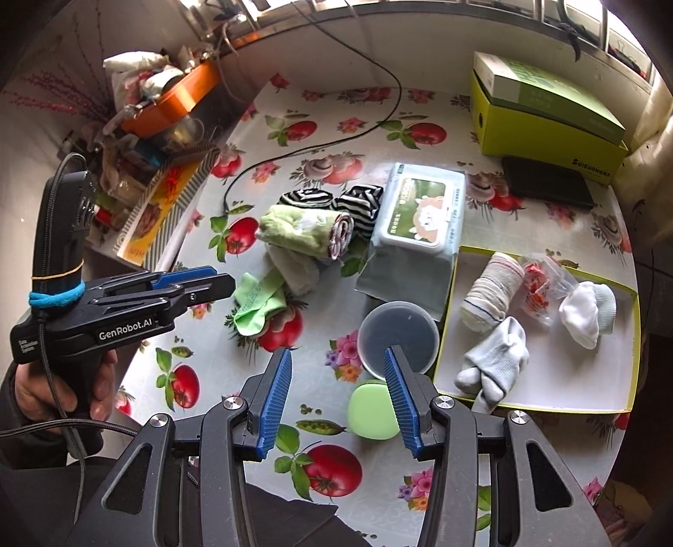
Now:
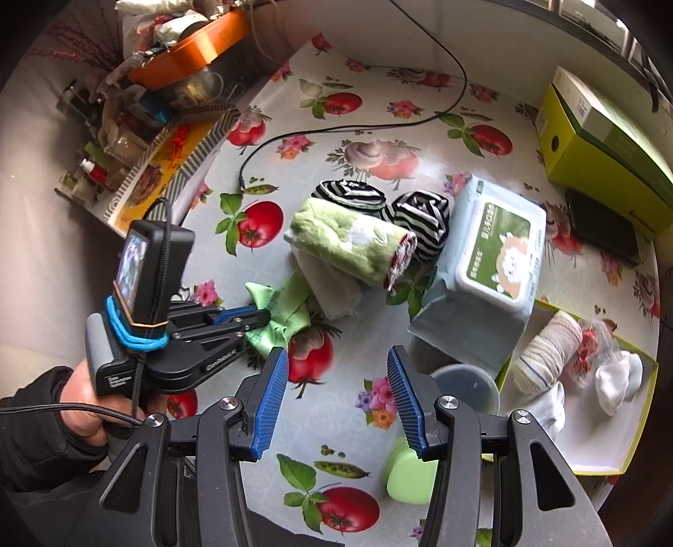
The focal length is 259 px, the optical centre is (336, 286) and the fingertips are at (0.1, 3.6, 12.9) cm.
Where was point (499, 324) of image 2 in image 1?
[425, 267]
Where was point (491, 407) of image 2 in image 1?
[434, 340]
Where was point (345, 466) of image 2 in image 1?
[322, 422]
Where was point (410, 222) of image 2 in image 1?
[349, 208]
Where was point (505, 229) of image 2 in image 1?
[421, 193]
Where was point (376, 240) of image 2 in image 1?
[318, 223]
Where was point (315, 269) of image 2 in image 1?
[282, 258]
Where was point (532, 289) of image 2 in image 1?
[452, 234]
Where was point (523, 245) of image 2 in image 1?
[439, 202]
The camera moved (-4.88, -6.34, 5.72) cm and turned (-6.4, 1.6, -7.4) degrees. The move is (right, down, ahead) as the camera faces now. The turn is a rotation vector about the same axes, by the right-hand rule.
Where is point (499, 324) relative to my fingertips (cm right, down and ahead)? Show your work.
Match in image 1: (425, 267)
Lens distortion: too large to triangulate
Estimated depth ≈ 17.6 cm
Right of the camera ≈ 13.0 cm
Down from the camera ≈ 3.0 cm
Offset = (right, down, depth) − fingertips = (13.0, 3.0, 17.6) − (0.1, 3.6, 12.9) = (12.9, -0.6, 4.7) cm
If I closed now, would that point be between the fingertips? no
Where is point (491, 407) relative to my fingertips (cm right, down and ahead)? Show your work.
Match in image 1: (434, 340)
Lens distortion: too large to triangulate
Estimated depth ≈ 15.5 cm
Right of the camera ≈ 11.9 cm
Down from the camera ≈ 9.3 cm
Offset = (right, down, depth) − fingertips = (11.9, 9.3, 15.5) − (0.1, 3.6, 12.9) = (11.8, 5.7, 2.6) cm
If I closed now, would that point be between the fingertips? no
